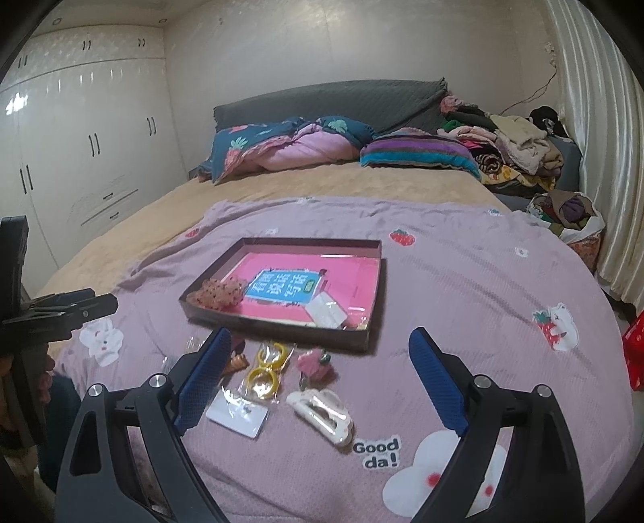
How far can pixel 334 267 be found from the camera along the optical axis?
0.459 m

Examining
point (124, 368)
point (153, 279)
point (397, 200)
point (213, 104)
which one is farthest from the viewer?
point (213, 104)

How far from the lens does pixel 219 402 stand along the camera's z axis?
237 mm

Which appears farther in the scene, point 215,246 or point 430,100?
point 430,100

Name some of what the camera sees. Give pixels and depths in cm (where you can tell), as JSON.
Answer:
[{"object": "red bag", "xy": [635, 350]}, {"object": "white earring card", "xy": [238, 414], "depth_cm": 22.6}, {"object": "pink charm", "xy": [316, 364], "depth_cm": 25.0}]

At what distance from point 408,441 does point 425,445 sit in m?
0.018

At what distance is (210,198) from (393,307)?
40.82 inches

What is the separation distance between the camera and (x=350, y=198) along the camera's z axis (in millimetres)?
758

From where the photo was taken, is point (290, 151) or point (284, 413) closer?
point (284, 413)

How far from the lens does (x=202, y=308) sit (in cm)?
34.0

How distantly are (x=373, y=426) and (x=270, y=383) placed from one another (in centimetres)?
12.6

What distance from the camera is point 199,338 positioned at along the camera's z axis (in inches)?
13.16

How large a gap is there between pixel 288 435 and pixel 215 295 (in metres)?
0.251

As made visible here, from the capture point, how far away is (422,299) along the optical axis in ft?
1.134

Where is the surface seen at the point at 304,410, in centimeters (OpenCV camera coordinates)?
(-1.6, 14.5, 21.5)

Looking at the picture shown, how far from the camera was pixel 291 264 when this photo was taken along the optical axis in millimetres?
483

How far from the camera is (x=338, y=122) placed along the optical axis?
1246 mm

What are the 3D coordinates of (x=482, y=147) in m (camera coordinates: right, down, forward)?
(1.056, -0.761, 1.210)
